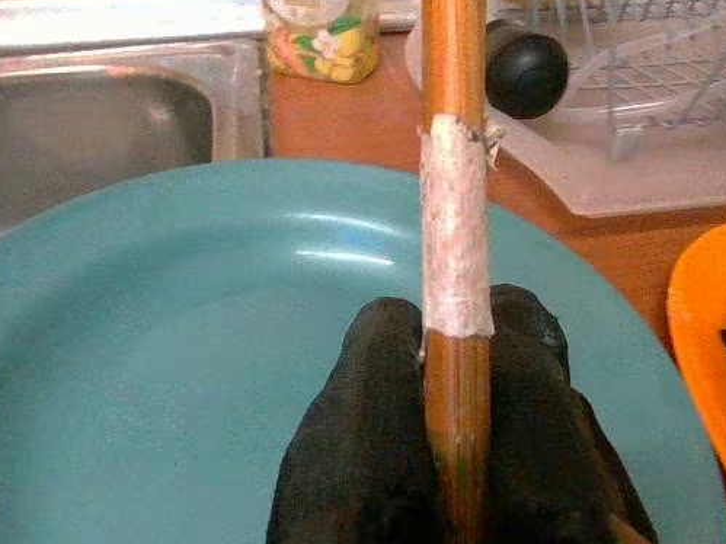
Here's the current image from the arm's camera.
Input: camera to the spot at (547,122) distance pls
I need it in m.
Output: 0.312
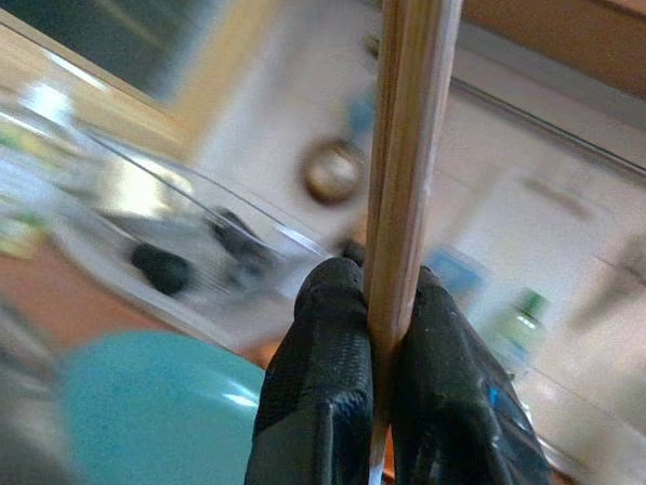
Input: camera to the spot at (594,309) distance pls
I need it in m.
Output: 0.752
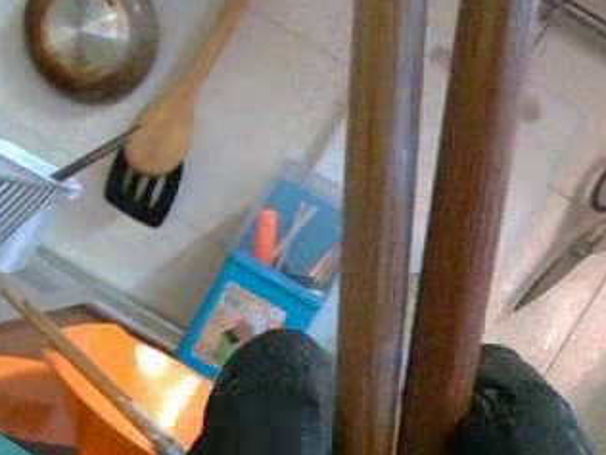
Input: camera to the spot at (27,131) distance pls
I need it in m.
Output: 0.829
